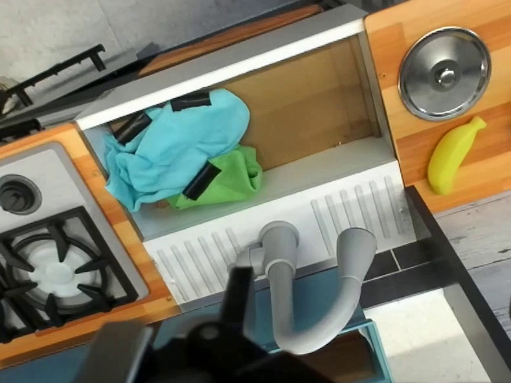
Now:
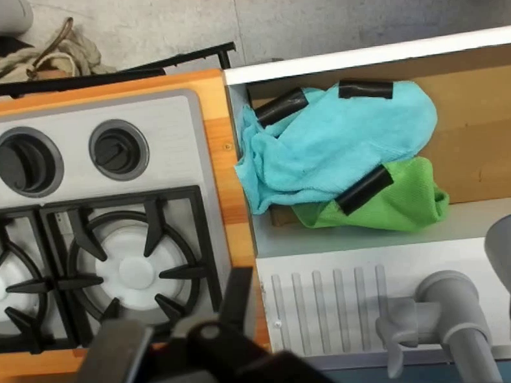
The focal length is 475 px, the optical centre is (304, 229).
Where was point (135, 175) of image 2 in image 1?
[35, 209]
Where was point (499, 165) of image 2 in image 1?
[307, 131]
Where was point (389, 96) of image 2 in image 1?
[208, 103]
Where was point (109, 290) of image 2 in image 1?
[44, 289]
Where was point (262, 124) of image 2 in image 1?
[122, 143]
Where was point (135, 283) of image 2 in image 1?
[60, 280]
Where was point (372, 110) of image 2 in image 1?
[199, 116]
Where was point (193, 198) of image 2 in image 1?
[81, 216]
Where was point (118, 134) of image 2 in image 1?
[13, 186]
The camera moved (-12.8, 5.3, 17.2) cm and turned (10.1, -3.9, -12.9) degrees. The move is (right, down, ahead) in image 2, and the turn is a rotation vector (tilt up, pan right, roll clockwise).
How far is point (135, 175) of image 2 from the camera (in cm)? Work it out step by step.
Match in image 1: (35, 209)
Lens distortion: small
Without the rotation = (35, 209) rotated by (-10.1, 3.9, 12.9) degrees = (78, 238)
Disparity in y = 238 - 175 = 63 px
Pixels from centre = 238 - 229 = 9 px
Depth = (focal length × move down - pixels from centre × move ahead) / disparity = (475 × 5.3 - 9 × 17.2) / 63 = (2517.5 - 154.8) / 63 = 2362.7 / 63 = 37.5 cm
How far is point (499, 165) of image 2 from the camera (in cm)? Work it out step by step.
Match in image 1: (307, 131)
Lens distortion: small
Without the rotation = (307, 131) rotated by (-10.1, 3.9, 12.9) degrees = (351, 222)
Disparity in x = 351 - 499 = -148 px
Pixels from centre = 351 - 304 = 47 px
Depth = (focal length × move right - pixels from centre × move ahead) / disparity = (475 × (-12.8) - 47 × 17.2) / (-148) = (-6080 - 808.4) / (-148) = -6888.4 / (-148) = 46.5 cm
